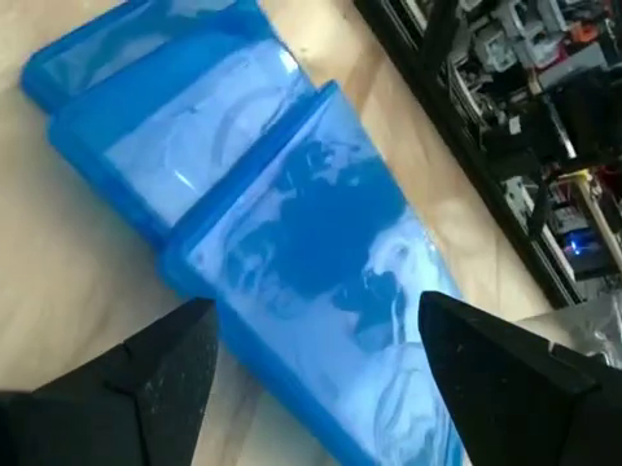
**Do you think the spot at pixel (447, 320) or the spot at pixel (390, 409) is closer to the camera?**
the spot at pixel (447, 320)

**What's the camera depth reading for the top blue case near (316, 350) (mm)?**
approximately 153 mm

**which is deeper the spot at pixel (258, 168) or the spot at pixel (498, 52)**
the spot at pixel (498, 52)

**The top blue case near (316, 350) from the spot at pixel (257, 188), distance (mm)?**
approximately 62 mm

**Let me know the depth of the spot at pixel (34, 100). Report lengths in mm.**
approximately 132 mm

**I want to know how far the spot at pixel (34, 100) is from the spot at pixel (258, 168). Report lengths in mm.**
approximately 77 mm

